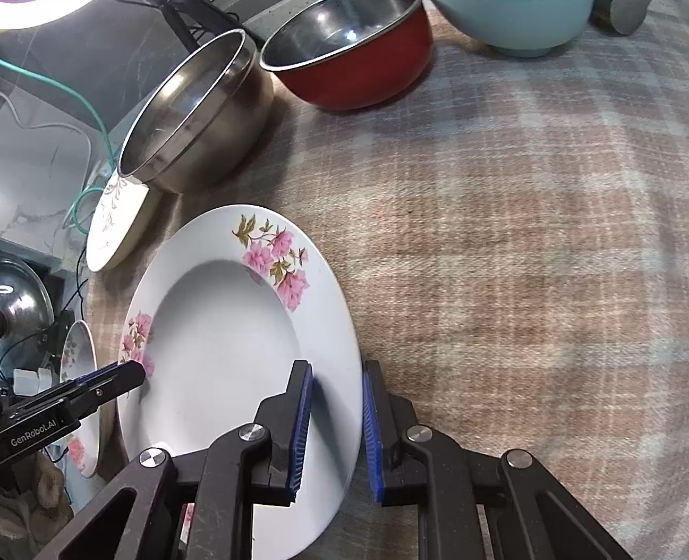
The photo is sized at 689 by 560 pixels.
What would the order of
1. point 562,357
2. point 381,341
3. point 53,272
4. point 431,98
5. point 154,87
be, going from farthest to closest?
point 53,272 → point 154,87 → point 431,98 → point 381,341 → point 562,357

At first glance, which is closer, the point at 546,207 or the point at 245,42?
the point at 546,207

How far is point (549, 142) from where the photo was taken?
13.1 centimetres

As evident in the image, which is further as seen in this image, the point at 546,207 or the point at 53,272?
the point at 53,272

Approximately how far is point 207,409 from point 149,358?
0.211 feet

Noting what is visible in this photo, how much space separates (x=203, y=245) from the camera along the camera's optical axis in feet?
0.590

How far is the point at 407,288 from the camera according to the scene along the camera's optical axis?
0.488 ft

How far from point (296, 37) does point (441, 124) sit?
12.5cm

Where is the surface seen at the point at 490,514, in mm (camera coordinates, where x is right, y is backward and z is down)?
(37, -61, 58)

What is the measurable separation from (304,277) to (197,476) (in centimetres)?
8.9

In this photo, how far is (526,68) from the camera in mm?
144

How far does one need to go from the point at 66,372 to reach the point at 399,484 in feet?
1.437

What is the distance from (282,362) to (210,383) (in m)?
0.059

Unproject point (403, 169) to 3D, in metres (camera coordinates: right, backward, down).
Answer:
(0.031, -0.164, -0.058)

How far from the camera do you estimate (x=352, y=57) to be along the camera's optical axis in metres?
0.135

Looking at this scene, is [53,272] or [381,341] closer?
[381,341]

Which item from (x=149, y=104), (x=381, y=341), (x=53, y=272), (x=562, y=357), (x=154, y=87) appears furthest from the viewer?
(x=53, y=272)

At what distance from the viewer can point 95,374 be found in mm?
173

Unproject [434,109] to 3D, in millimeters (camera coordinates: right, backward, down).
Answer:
(53, -167, -98)

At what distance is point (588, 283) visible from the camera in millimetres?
111

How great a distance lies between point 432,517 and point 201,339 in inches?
6.66

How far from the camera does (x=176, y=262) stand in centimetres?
19.1

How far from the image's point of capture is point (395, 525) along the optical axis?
11.9 centimetres
